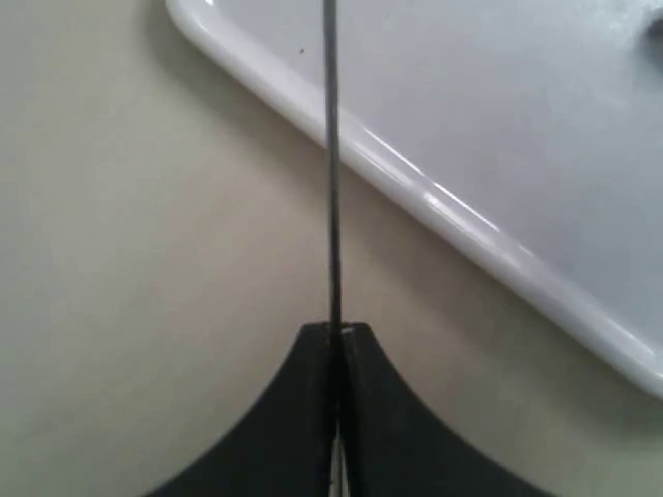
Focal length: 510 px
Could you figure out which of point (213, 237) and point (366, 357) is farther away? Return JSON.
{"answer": "point (213, 237)"}
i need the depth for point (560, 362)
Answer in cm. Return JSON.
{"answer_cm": 18.4}
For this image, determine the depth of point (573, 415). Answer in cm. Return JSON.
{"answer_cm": 18.1}
